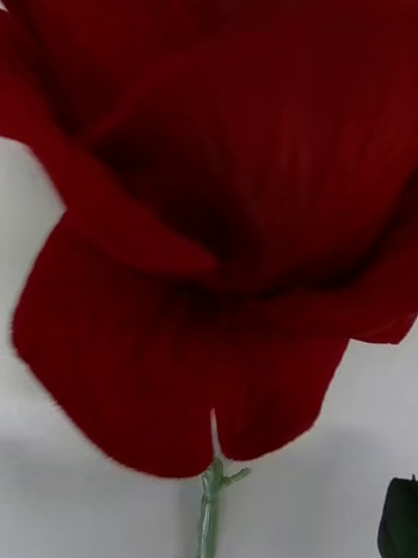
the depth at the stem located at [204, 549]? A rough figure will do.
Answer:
Around 16 cm
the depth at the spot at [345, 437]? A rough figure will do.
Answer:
Around 15 cm
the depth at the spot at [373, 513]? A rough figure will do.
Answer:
Around 16 cm
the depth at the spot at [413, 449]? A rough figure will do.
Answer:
Around 15 cm
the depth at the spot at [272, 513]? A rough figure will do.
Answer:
Around 16 cm
